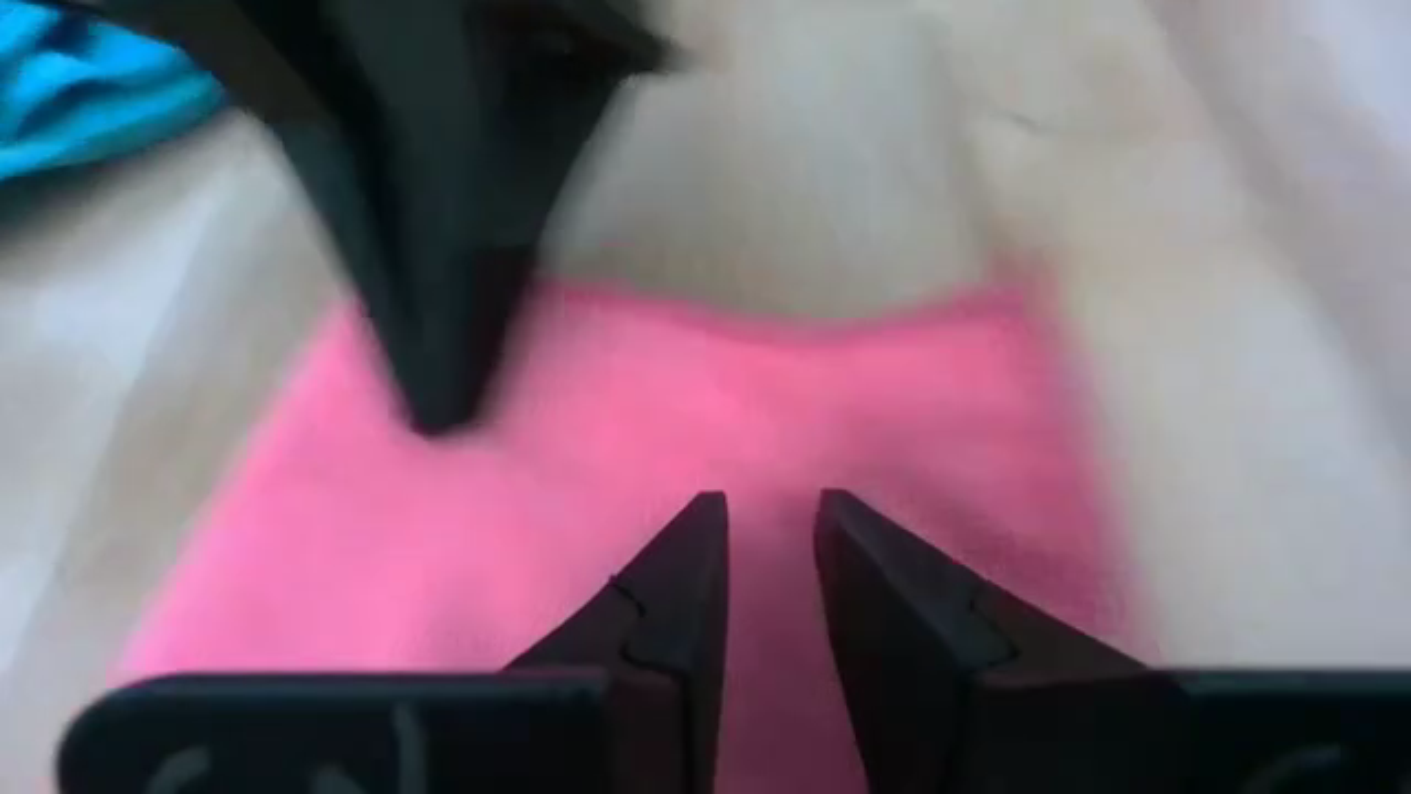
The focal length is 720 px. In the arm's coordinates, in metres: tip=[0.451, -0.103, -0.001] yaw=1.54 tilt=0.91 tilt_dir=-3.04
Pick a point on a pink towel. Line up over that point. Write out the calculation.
Pink towel: at (400, 552)
Going straight down, the gripper lands at: (780, 539)
Error right in the picture ≈ -0.068 m
Error up in the picture ≈ 0.002 m
Picture right, in the arm's axes = (cos(yaw), sin(yaw)) = (cos(1.54), sin(1.54)) = (0.031, 1.000)
Picture up, in the arm's axes = (-sin(yaw), cos(yaw)) = (-1.000, 0.031)
Move = error right × picture right + error up × picture up = -0.068 × (0.031, 1.000) + 0.002 × (-1.000, 0.031) = (-0.004, -0.068) m
Target = tip + move = (0.451, -0.103) + (-0.004, -0.068) = (0.447, -0.171) m
Distance to move = √((-0.004)² + (-0.068)²) = 0.068 m
Lined up before moving (within 0.02 m)? 0.068 ≥ 0.02, so no
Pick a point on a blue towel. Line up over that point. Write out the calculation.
Blue towel: at (104, 89)
Going straight down, the gripper lands at: (780, 539)
Error right in the picture ≈ -0.194 m
Error up in the picture ≈ 0.149 m
Picture right, in the arm's axes = (cos(yaw), sin(yaw)) = (cos(1.54), sin(1.54)) = (0.031, 1.000)
Picture up, in the arm's axes = (-sin(yaw), cos(yaw)) = (-1.000, 0.031)
Move = error right × picture right + error up × picture up = -0.194 × (0.031, 1.000) + 0.149 × (-1.000, 0.031) = (-0.155, -0.189) m
Target = tip + move = (0.451, -0.103) + (-0.155, -0.189) = (0.296, -0.292) m
Distance to move = √((-0.155)² + (-0.189)²) = 0.244 m
Lined up before moving (within 0.02 m)? 0.244 ≥ 0.02, so no
